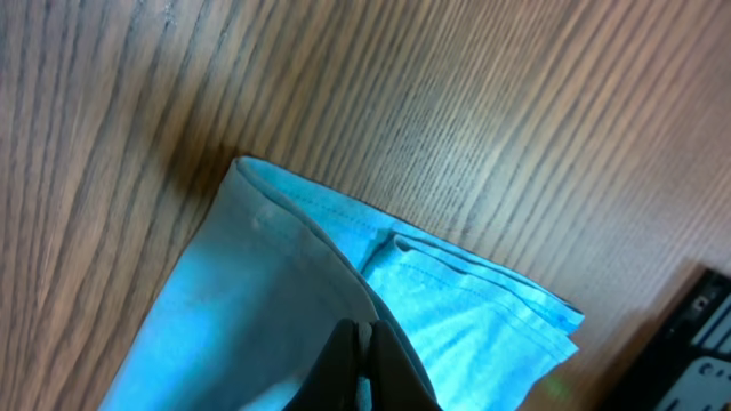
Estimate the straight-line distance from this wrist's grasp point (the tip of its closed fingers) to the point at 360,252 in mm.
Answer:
86

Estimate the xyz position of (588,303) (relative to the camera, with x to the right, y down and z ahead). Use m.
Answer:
(0.147, 0.064, 0.238)

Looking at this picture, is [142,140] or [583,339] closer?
[142,140]

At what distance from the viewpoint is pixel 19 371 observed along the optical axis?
164 mm

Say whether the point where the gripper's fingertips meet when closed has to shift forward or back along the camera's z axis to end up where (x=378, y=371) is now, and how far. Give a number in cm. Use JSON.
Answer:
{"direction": "back", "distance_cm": 2.9}

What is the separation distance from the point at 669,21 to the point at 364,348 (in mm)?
212

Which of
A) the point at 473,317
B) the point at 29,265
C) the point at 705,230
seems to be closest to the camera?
the point at 29,265

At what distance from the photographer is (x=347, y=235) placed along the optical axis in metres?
0.175

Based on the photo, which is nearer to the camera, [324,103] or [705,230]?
[324,103]

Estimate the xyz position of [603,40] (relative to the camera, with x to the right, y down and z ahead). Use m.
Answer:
(0.113, -0.077, 0.172)

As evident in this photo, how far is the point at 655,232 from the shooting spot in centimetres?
22.8

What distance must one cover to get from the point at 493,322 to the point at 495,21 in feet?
0.527

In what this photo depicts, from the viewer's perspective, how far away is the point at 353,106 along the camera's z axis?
0.155 meters

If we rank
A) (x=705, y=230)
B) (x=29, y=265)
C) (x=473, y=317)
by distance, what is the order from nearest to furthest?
(x=29, y=265)
(x=473, y=317)
(x=705, y=230)

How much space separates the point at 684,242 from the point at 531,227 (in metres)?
0.122

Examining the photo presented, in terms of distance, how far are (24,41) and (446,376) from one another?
0.252m

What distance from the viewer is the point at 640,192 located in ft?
0.697

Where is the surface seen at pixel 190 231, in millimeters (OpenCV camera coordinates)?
(-74, 12, 158)

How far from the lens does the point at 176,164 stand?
147mm

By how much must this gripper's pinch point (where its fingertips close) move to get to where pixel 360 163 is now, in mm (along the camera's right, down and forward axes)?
(-1, -53, 71)

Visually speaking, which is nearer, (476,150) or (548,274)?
(476,150)

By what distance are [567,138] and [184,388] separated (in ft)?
0.732

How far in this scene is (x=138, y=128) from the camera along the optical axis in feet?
0.456

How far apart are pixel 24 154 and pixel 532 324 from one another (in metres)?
0.261

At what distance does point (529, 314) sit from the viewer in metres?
0.220

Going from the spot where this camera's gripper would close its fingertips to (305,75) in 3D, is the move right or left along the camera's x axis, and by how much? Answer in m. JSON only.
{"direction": "left", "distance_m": 0.022}

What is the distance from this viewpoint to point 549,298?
223 millimetres
